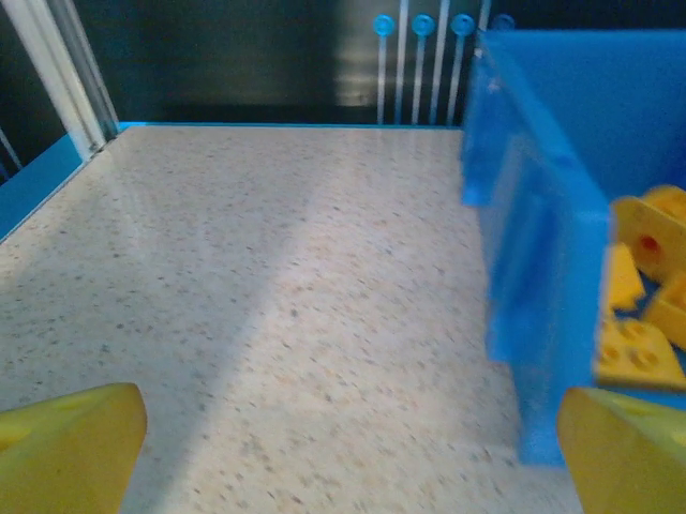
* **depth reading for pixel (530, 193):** 0.160 m
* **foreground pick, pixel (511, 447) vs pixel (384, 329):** pixel (511, 447)
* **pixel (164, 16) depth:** 0.402 m
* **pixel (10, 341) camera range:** 0.231 m
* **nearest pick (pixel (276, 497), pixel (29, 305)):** pixel (276, 497)
